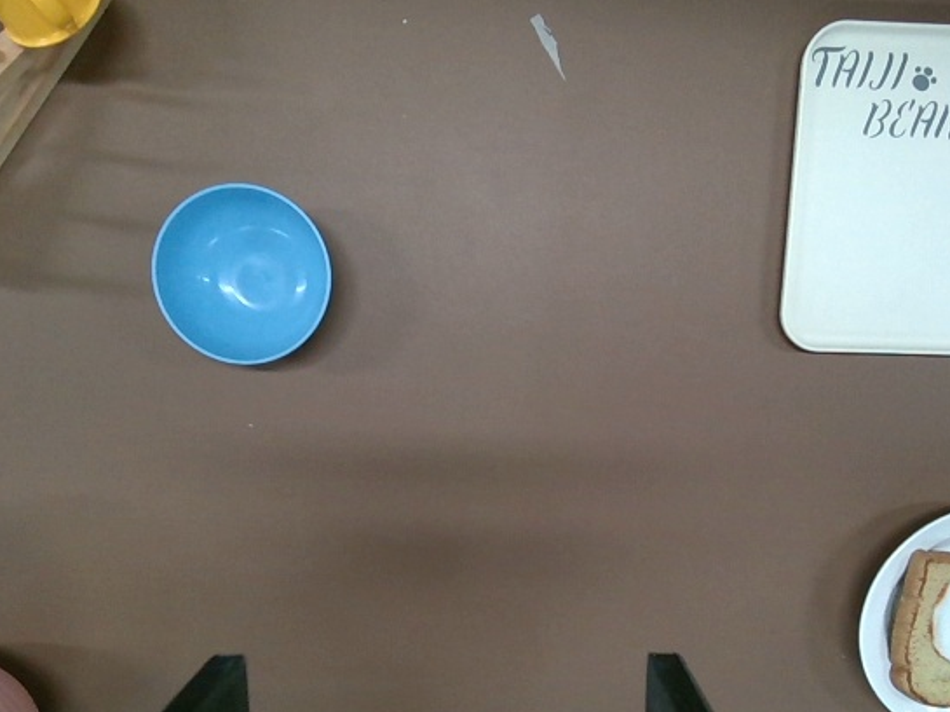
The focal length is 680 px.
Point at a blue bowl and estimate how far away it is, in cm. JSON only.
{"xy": [239, 257], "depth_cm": 54.0}
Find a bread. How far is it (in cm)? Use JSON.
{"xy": [922, 674], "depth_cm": 58.8}
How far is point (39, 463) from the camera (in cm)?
57.5
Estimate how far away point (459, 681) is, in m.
0.614
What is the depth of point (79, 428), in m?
0.571
